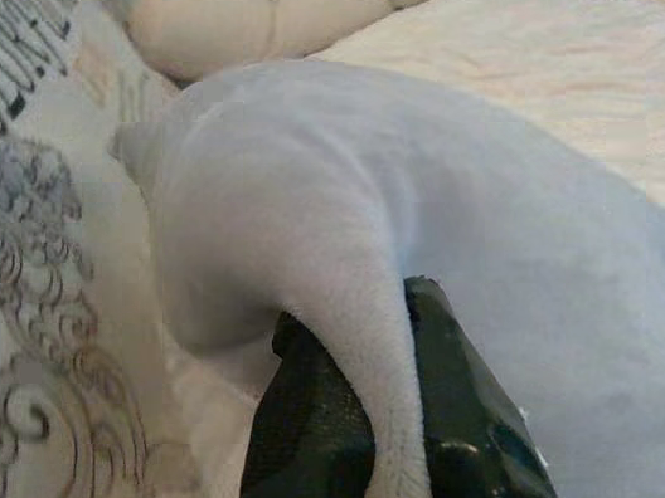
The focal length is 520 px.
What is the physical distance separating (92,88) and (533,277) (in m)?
0.48

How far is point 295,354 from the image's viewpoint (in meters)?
0.07

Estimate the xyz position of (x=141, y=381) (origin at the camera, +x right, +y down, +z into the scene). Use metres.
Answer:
(-0.100, 0.070, 0.268)

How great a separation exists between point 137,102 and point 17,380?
0.49 m

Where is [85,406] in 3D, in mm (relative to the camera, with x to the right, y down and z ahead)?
(-104, 66, 214)

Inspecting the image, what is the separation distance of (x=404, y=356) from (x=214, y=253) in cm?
4.8

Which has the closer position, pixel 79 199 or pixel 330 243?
pixel 330 243

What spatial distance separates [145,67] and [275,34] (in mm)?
279

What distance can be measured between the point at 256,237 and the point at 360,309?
0.086ft

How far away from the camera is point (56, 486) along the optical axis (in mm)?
174

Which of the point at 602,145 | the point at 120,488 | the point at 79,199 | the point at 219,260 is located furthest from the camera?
the point at 602,145

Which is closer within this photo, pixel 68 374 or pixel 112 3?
pixel 68 374

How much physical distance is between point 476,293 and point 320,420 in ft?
0.20

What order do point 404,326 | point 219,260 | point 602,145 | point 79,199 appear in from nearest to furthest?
point 404,326 < point 219,260 < point 79,199 < point 602,145

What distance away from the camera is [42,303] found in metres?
0.23

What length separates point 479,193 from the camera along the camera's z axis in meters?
0.13

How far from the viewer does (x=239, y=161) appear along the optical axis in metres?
0.10

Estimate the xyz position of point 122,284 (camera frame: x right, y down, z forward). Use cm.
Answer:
(-12.6, 2.2, 31.0)

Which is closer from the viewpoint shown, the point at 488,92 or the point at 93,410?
the point at 93,410

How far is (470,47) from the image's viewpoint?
2.707 feet

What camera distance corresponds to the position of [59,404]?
200mm

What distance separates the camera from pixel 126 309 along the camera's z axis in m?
0.30

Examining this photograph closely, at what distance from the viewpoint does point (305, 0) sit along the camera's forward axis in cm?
98.7
